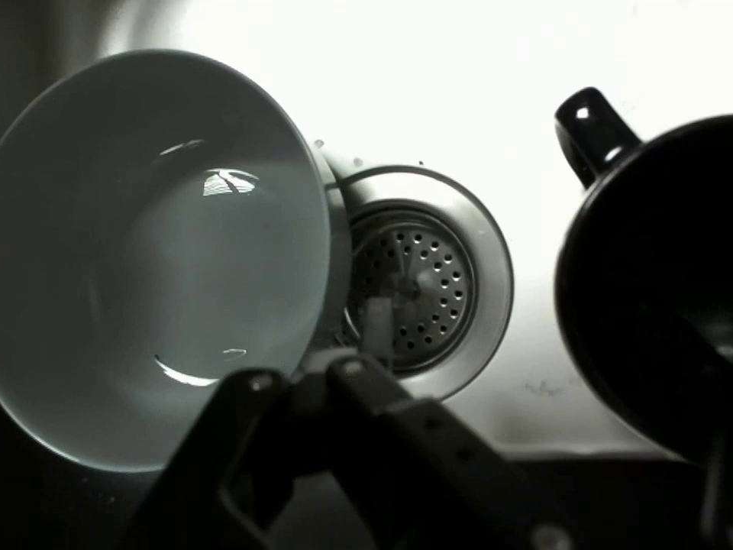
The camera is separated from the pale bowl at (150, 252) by 31.9 cm.
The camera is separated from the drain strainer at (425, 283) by 27.4 cm.
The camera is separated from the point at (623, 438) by 24.0 cm.
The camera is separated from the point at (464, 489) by 7.7 cm.
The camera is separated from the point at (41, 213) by 28.9 cm.
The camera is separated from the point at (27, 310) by 28.0 cm.
